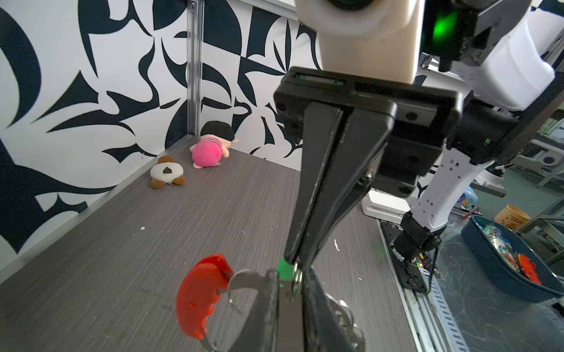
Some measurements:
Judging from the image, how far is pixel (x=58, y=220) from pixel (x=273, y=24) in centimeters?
69.0 cm
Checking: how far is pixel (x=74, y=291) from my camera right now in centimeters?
31.3 cm
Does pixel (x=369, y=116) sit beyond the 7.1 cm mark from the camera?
yes
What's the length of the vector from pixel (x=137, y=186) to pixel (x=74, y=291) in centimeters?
23.8 cm
